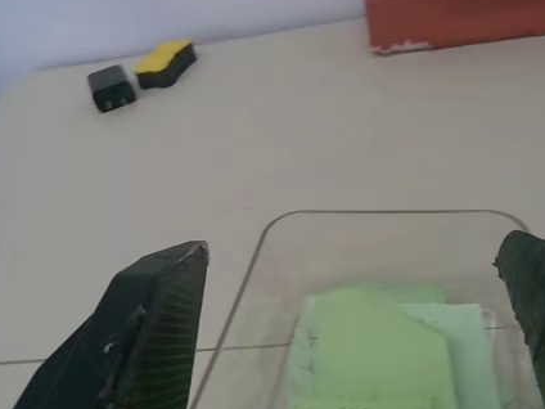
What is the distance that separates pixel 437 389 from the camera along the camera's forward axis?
0.18 metres

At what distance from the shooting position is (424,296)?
22.3 centimetres

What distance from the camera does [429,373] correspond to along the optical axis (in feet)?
0.61

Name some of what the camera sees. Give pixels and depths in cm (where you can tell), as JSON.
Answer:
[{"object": "green note", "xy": [379, 378], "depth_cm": 19.3}, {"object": "clear box", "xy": [392, 219]}]

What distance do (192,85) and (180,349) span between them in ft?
1.53

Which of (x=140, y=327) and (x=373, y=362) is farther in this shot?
(x=373, y=362)

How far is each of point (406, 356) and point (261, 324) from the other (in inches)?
3.08

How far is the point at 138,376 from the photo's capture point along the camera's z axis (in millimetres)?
65

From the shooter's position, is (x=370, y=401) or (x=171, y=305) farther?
(x=370, y=401)

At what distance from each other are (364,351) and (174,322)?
0.14 meters

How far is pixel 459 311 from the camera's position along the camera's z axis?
0.21 meters

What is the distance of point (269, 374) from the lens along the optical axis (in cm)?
22.8

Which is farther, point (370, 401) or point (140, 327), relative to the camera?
point (370, 401)

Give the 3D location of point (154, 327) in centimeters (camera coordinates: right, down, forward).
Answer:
(-1.6, 1.7, 7.1)

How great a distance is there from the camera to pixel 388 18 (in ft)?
1.41

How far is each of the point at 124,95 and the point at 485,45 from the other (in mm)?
348

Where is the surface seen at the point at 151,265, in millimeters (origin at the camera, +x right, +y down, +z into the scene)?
(-20, 10, 84)

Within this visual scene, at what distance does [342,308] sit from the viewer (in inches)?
8.83
